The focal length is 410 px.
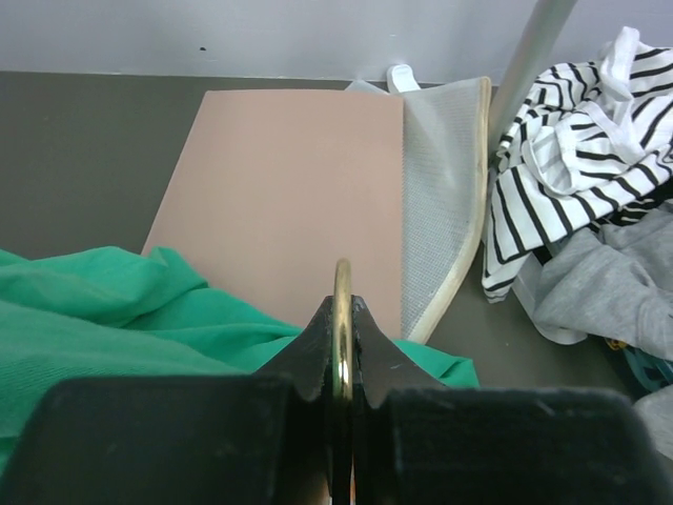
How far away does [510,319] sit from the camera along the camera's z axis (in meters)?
0.378

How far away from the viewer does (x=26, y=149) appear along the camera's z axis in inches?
17.23

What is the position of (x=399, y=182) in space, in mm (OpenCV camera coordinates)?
(58, -72, 420)

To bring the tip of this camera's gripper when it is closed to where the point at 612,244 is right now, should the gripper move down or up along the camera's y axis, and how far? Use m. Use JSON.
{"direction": "up", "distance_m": 0.026}

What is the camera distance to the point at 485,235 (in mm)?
390

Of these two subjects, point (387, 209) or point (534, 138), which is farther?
point (387, 209)

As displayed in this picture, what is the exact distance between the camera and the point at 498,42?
19.23 inches

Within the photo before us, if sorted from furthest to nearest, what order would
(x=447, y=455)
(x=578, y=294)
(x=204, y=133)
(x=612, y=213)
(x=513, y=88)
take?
(x=204, y=133), (x=612, y=213), (x=513, y=88), (x=578, y=294), (x=447, y=455)

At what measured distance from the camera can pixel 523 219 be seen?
33.1cm

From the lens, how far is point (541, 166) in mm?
331

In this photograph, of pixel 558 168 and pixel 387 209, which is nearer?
pixel 558 168

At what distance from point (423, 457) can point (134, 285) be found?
0.257 meters

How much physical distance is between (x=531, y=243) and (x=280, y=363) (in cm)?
29.0

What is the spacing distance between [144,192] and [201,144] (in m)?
0.080

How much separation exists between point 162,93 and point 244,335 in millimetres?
356

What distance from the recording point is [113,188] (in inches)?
16.49

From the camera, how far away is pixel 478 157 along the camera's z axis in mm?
367

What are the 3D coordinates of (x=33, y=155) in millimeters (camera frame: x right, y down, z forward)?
(-331, -105, 435)

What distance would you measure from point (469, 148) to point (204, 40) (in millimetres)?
328

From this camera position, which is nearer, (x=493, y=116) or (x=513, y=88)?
(x=513, y=88)

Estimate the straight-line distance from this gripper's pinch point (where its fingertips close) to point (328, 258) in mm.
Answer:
229

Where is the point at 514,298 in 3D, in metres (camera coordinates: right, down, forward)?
(0.164, 0.043, 0.389)

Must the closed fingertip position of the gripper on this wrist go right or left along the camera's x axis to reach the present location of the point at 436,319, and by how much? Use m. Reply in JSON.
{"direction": "right", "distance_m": 0.085}

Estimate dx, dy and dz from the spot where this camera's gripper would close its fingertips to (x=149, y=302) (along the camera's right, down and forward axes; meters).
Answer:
(-0.127, 0.013, 0.119)

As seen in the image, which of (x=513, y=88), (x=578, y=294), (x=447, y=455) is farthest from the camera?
(x=513, y=88)

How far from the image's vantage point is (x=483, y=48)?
1.627 ft

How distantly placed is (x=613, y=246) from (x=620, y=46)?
0.182 metres
